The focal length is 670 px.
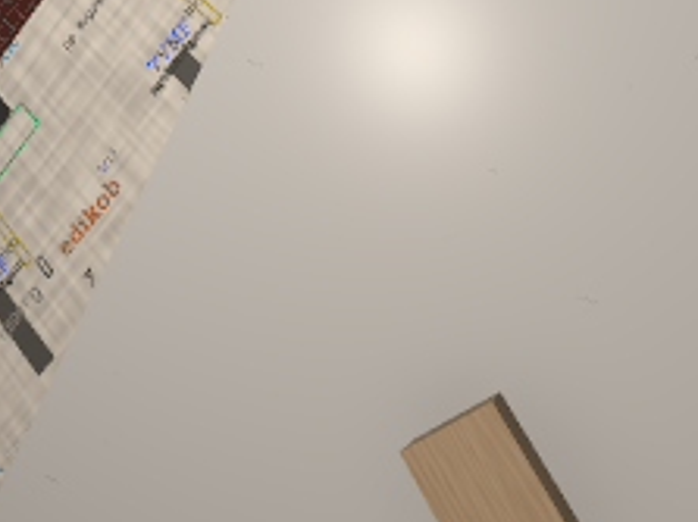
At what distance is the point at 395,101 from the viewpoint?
288 millimetres

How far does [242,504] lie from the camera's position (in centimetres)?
30.8

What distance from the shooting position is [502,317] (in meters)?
0.272

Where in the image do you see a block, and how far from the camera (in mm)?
(496, 504), 249 mm

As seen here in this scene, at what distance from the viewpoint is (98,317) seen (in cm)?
33.8
